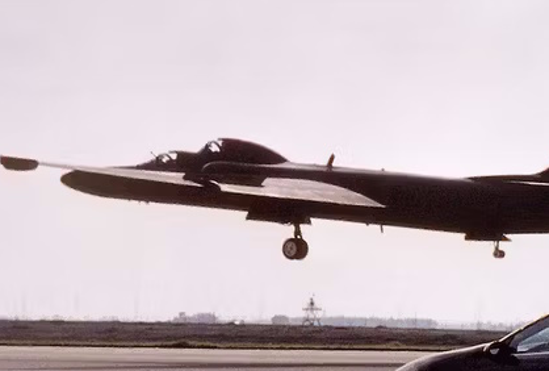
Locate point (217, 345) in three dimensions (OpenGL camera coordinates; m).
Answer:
(-2.06, -5.76, -66.09)

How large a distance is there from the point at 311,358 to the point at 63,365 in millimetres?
9564

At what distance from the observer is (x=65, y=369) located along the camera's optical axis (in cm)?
3736

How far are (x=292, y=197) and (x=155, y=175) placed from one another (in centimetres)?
469

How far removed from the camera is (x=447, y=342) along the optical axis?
74996mm

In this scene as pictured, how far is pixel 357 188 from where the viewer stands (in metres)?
59.6

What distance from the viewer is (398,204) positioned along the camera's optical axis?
2318 inches

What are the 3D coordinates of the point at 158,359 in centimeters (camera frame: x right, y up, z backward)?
(-289, -433, -4568)

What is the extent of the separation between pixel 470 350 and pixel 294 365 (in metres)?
25.1

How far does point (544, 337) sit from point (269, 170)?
4305cm

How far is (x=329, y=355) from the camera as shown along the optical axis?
51.5 m

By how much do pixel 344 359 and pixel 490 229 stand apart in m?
12.3

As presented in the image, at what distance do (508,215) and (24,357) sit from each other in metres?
18.0

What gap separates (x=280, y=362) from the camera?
43615 millimetres

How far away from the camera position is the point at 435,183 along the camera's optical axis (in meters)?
58.3

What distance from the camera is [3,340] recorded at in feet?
244

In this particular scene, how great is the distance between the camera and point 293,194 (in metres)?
56.8

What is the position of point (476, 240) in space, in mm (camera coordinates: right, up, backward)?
(6506, -1758, -58722)
